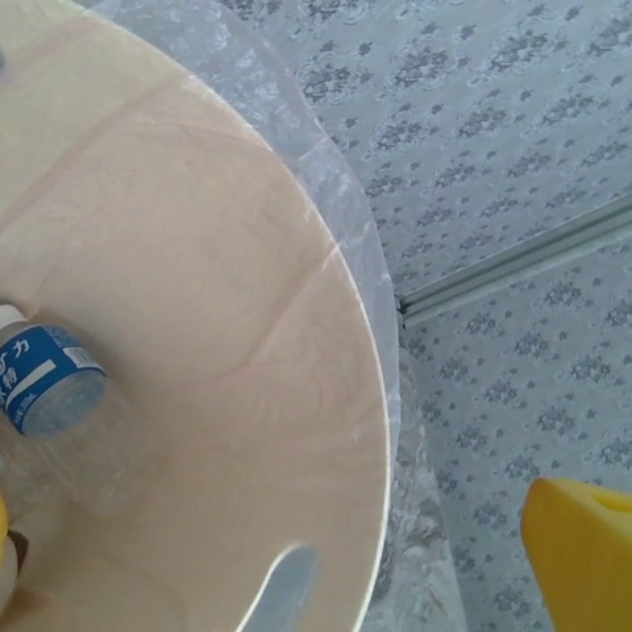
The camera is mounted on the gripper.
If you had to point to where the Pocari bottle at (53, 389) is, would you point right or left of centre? left
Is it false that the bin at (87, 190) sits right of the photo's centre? yes
